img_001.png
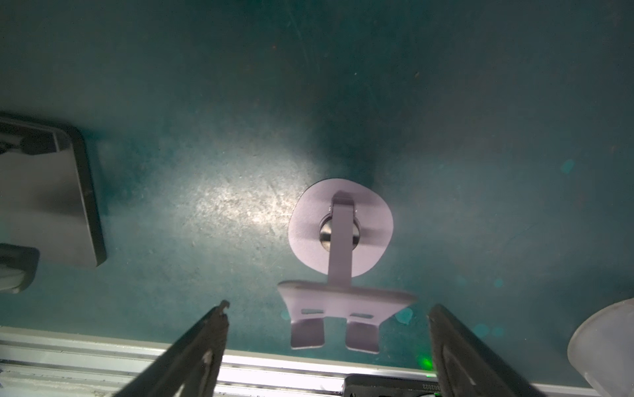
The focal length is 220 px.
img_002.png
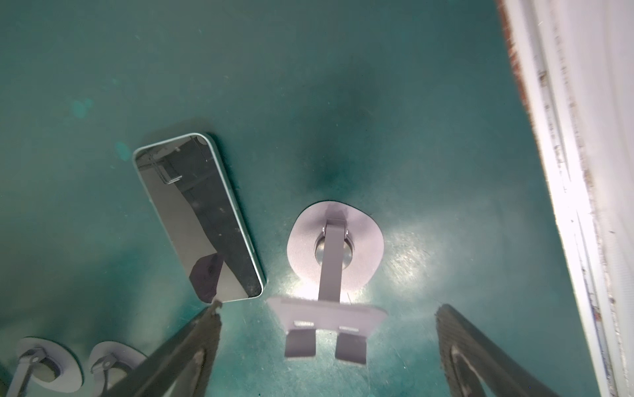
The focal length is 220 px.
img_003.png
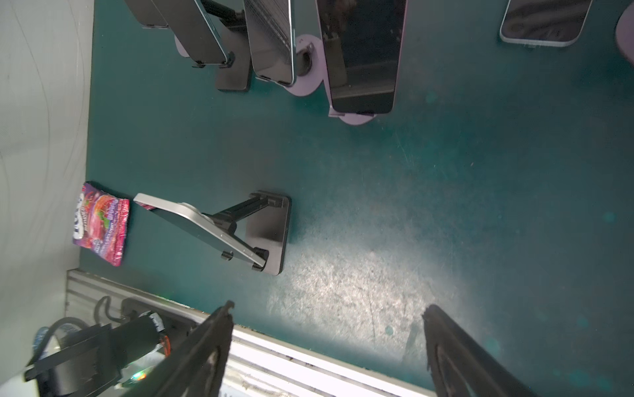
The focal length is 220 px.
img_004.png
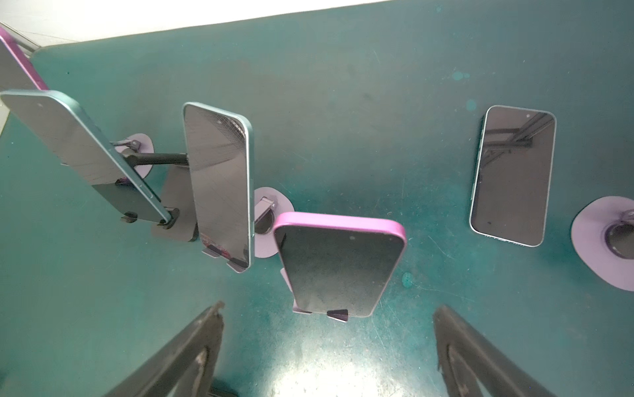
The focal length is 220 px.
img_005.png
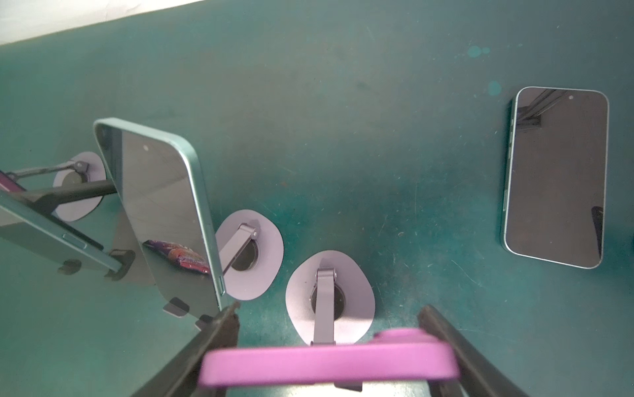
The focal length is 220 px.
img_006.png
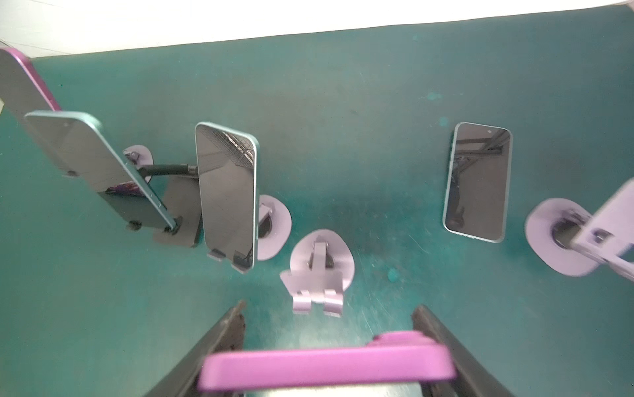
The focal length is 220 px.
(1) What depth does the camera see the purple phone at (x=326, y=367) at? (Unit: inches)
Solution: It's roughly 2.2 inches from the lens.
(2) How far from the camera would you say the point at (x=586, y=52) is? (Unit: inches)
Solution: It's about 13.0 inches away.
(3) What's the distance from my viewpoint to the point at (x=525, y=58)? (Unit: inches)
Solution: Roughly 13.3 inches from the viewpoint.
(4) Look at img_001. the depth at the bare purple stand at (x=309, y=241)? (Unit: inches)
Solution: The depth is 7.4 inches.
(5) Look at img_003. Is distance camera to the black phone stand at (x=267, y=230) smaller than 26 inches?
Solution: yep
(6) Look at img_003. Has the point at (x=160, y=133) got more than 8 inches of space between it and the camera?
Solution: yep
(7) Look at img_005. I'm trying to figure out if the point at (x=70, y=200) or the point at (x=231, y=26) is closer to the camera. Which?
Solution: That's the point at (x=70, y=200).
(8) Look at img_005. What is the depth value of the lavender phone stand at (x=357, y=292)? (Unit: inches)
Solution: It's roughly 8.3 inches from the lens.
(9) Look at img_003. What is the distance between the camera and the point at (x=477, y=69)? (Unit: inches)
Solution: The depth is 10.3 inches.
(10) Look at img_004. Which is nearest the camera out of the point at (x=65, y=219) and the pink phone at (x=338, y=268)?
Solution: The pink phone at (x=338, y=268), by the look of it.
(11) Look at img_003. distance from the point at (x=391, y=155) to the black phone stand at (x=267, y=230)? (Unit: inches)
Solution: Just about 8.3 inches.
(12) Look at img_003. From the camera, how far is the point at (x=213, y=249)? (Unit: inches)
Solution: It's roughly 15.3 inches from the lens.
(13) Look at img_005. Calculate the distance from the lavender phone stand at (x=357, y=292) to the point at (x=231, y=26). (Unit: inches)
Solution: Estimated: 13.6 inches.
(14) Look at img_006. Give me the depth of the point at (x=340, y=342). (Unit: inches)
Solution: Looks like 10.8 inches.
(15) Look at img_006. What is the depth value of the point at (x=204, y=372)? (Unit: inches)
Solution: Around 2.2 inches.
